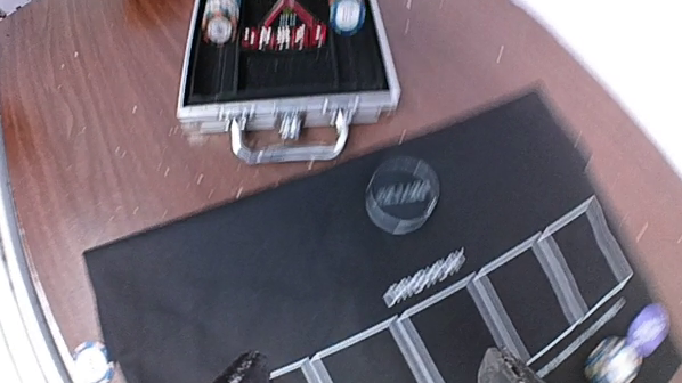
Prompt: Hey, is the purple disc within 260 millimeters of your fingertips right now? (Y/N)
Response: N

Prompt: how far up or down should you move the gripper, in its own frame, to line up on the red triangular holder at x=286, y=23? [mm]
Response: Up by 70 millimeters

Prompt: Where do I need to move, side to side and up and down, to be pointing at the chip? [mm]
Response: Right by 212 millimeters, then down by 181 millimeters

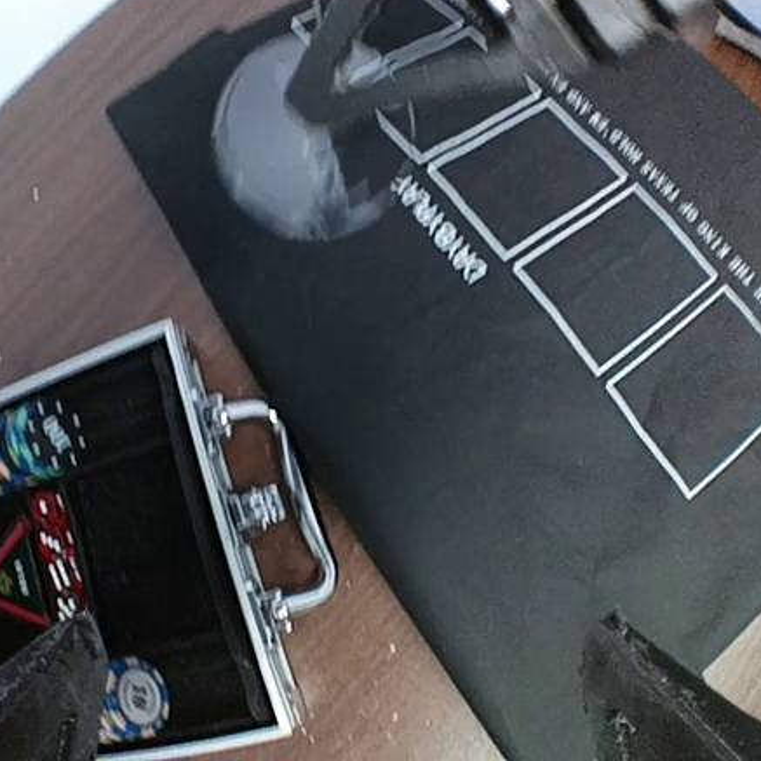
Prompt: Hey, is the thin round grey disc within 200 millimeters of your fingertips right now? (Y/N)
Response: Y

